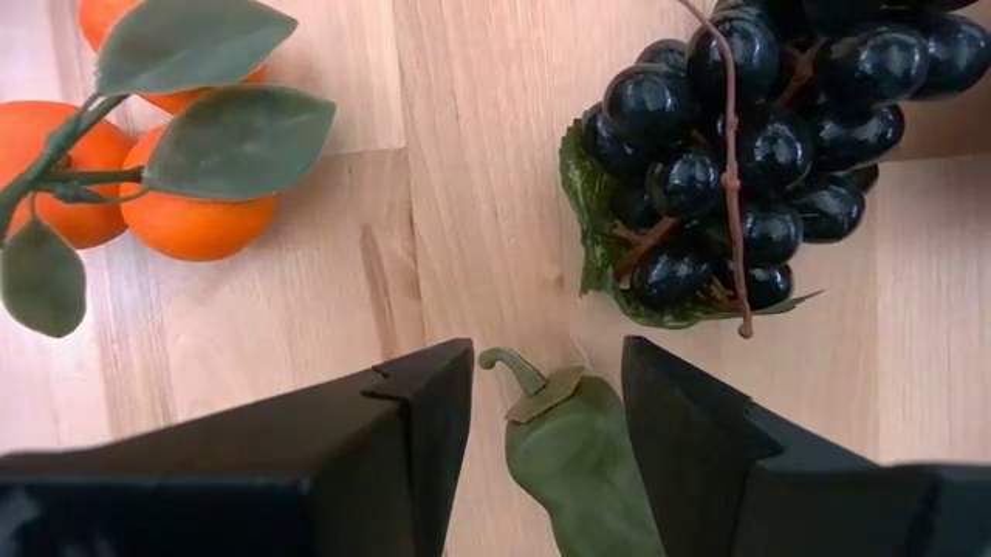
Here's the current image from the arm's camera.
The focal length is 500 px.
Which way should the orange at pixel (90, 225) slide to reach the nearer side edge of the photo, right or left?
Answer: left
Imagine showing someone this image flipped left-to-right; which object would they see farther left, the orange at pixel (90, 225) or the green pepper at pixel (569, 449)?
Answer: the green pepper
